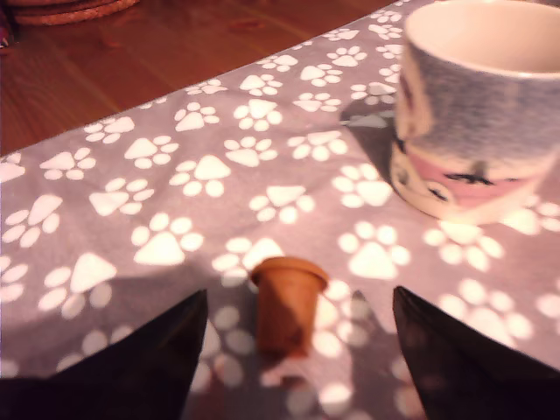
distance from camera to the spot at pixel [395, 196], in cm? 20.7
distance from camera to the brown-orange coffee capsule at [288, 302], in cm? 14.0
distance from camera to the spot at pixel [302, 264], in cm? 14.5
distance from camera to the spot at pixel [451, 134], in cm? 16.2
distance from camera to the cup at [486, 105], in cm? 14.7
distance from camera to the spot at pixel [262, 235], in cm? 18.8
